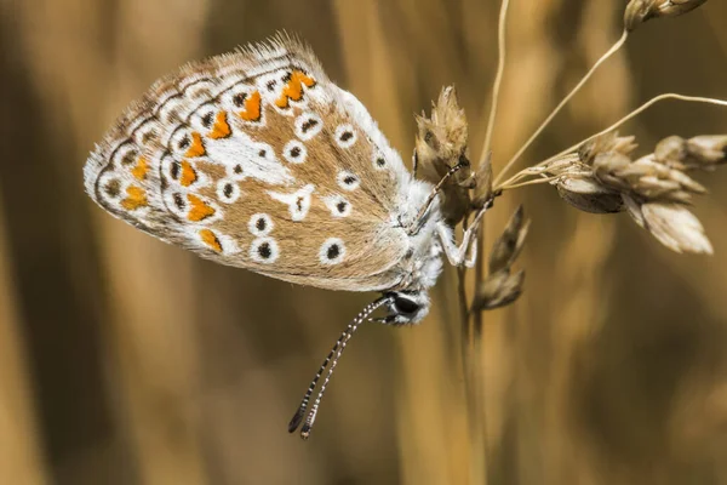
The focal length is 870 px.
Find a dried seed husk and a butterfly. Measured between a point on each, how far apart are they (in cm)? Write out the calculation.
Dried seed husk: pixel (445, 153), depth ≈ 3.3 cm
Butterfly: pixel (276, 183), depth ≈ 3.9 cm
Offset in the image plane ≈ 0.7 cm
Depth offset = 3.9 - 3.3 = 0.6 cm
Total distance = √(offset in the image plane² + depth offset²) = √(0.7² + 0.6²) = 0.9 cm
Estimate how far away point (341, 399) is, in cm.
5.4
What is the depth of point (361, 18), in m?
0.042
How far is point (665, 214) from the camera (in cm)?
3.0
